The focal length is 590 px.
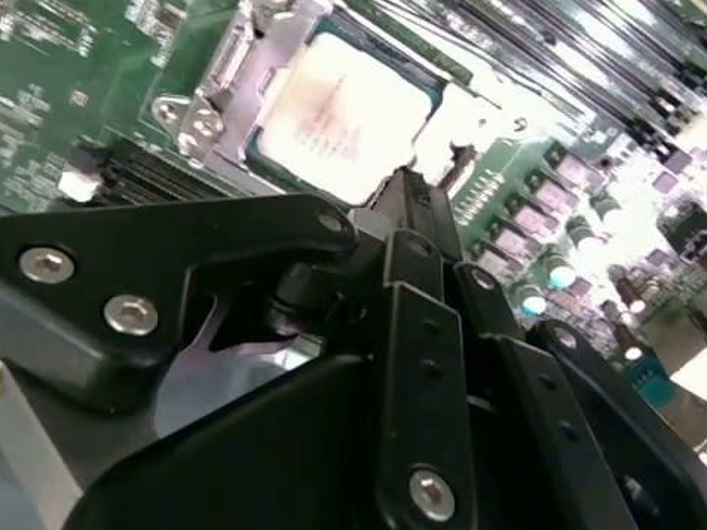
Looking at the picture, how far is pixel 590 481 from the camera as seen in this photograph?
0.078 metres

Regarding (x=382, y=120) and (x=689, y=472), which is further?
(x=382, y=120)

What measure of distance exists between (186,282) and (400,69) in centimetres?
11.2

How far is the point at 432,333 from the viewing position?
94mm

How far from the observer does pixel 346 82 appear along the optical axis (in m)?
0.169

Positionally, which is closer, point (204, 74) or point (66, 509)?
point (66, 509)

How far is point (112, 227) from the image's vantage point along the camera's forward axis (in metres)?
0.086

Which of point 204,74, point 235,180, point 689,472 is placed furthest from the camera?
point 235,180

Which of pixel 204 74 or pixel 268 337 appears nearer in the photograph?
pixel 268 337

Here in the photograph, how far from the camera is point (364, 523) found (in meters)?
0.064

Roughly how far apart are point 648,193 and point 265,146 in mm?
127

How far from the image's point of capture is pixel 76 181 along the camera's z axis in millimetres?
180

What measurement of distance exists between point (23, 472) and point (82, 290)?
24mm

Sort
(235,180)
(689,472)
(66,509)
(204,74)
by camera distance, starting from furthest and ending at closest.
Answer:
(235,180) → (204,74) → (689,472) → (66,509)

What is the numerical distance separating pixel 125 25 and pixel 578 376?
0.155m

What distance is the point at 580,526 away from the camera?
0.229 feet

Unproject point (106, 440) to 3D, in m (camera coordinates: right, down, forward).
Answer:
(-0.029, 0.021, 0.071)

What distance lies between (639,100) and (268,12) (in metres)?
0.113

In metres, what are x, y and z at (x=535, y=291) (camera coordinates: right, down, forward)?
(0.066, 0.010, 0.211)

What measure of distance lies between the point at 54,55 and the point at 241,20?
6.1 cm

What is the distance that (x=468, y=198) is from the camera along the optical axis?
19.7cm

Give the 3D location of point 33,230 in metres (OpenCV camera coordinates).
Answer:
(-0.042, -0.005, 0.079)

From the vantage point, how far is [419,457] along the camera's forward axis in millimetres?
69
